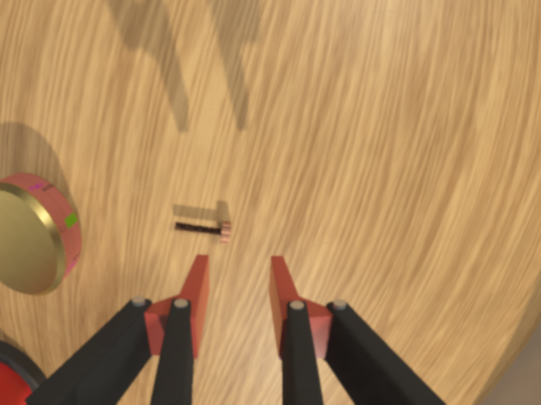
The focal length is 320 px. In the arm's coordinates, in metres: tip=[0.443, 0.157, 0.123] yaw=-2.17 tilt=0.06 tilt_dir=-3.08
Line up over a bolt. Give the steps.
Bolt: pixel (207, 229)
Going straight down, the gripper lands at: (237, 224)
Offset right in the picture ≈ -0.019 m
Offset up in the picture ≈ 0.001 m
Picture right, in the arm's axes = (cos(yaw), sin(yaw)) = (cos(-2.17), sin(-2.17)) = (-0.564, -0.826)
Picture up, in the arm's axes = (-sin(yaw), cos(yaw)) = (0.826, -0.564)
Move = offset right × picture right + offset up × picture up = -0.019 × (-0.564, -0.826) + 0.001 × (0.826, -0.564) = (0.012, 0.015) m
New position = tip + move = (0.443, 0.157) + (0.012, 0.015) = (0.455, 0.172) m
Distance to move = √(0.012² + 0.015²) = 0.019 m
Lined up to begin with (within 0.02 m)? 0.019 < 0.02, so yes
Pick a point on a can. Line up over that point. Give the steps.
Can: pixel (26, 233)
Going straight down, the gripper lands at: (237, 224)
Offset right in the picture ≈ -0.133 m
Offset up in the picture ≈ 0.002 m
Picture right, in the arm's axes = (cos(yaw), sin(yaw)) = (cos(-2.17), sin(-2.17)) = (-0.564, -0.826)
Picture up, in the arm's axes = (-sin(yaw), cos(yaw)) = (0.826, -0.564)
Move = offset right × picture right + offset up × picture up = -0.133 × (-0.564, -0.826) + 0.002 × (0.826, -0.564) = (0.077, 0.109) m
New position = tip + move = (0.443, 0.157) + (0.077, 0.109) = (0.520, 0.266) m
Distance to move = √(0.077² + 0.109²) = 0.133 m
Lined up to begin with (within 0.02 m)? 0.133 ≥ 0.02, so no
